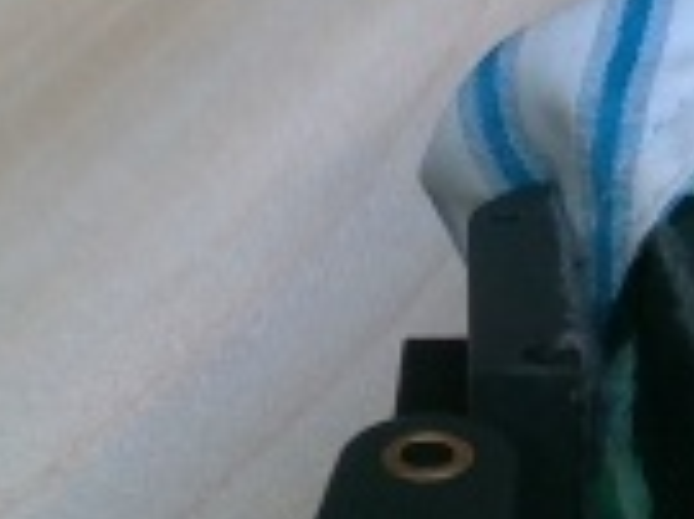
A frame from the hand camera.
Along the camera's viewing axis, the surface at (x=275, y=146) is 15 cm out.
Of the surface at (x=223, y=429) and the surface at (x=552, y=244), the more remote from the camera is the surface at (x=223, y=429).
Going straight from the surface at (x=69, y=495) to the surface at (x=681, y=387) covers 8 cm.
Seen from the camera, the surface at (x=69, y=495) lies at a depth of 13 cm.
